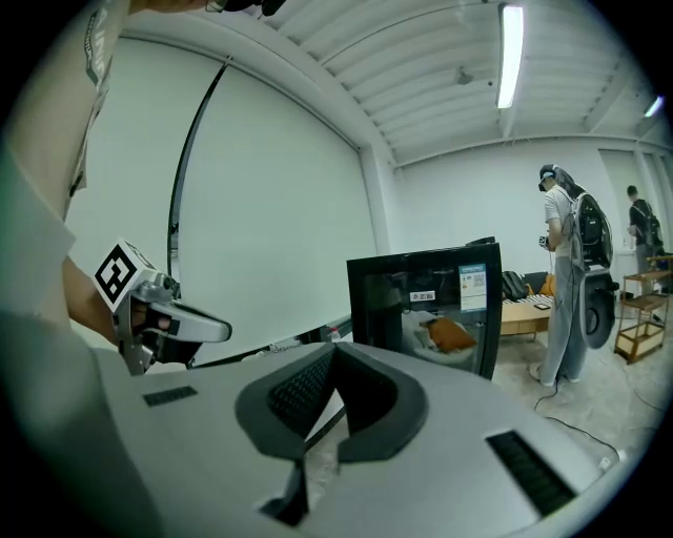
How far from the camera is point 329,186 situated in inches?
51.04

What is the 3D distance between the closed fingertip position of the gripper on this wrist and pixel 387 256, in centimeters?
30.0

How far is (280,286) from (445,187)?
109.60 inches

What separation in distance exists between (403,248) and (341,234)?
1258 mm

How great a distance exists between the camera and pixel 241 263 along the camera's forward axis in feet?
2.410

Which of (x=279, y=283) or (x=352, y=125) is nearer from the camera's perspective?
(x=279, y=283)

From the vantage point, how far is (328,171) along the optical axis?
130.4cm

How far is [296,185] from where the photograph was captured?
102.3cm

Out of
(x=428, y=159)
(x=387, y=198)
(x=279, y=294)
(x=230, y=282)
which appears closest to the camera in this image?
(x=230, y=282)

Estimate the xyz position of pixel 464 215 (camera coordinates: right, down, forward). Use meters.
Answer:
(1.952, -0.770, 2.004)

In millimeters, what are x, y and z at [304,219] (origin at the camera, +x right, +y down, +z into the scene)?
(-230, -325, 1063)

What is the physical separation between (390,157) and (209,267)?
9.169ft

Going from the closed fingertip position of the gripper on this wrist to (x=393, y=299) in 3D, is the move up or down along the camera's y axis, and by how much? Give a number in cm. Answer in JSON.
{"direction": "down", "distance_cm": 3.0}

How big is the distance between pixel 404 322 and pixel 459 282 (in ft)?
0.520

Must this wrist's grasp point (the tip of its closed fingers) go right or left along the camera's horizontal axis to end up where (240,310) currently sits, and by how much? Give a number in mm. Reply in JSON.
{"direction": "left", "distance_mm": 484}

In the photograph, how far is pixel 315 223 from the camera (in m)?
1.142

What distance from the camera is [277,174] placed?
907 millimetres

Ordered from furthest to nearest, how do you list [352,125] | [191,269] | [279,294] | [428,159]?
1. [428,159]
2. [352,125]
3. [279,294]
4. [191,269]

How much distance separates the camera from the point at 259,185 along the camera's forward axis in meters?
0.818

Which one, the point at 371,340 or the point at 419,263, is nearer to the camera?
the point at 419,263

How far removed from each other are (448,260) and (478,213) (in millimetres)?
2562

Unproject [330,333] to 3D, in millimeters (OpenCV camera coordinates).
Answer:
(-57, 573, 1274)

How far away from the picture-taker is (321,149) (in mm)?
1256

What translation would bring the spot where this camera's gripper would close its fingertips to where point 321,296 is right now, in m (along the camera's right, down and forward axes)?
(-0.110, 0.171, 1.016)

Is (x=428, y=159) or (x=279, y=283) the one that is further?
(x=428, y=159)

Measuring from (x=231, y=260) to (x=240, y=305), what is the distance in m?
0.230

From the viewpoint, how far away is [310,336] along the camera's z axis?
1.127 metres
